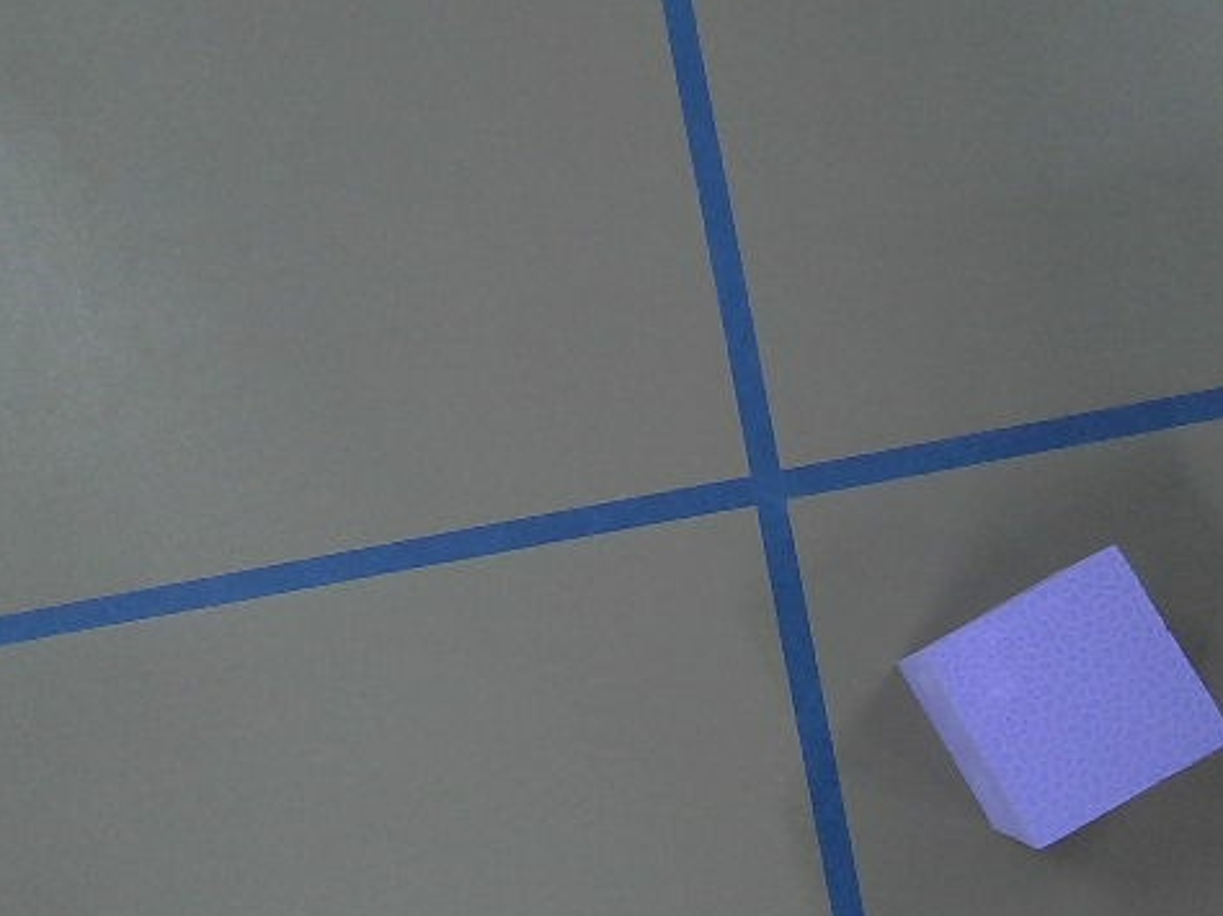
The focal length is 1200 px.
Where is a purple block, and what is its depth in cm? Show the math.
Location: (1066, 700)
Edges: (1009, 602), (1123, 801)
Size in pixels = √((1123 - 1009)² + (801 - 602)²) = 229 px
Real size ≈ 6.1 cm
Depth = focal length · real size / size in pixels = 1200 · 6.1 / 229 = 32.0 cm
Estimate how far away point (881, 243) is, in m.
0.396
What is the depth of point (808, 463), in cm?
39.4
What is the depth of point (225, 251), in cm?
41.3
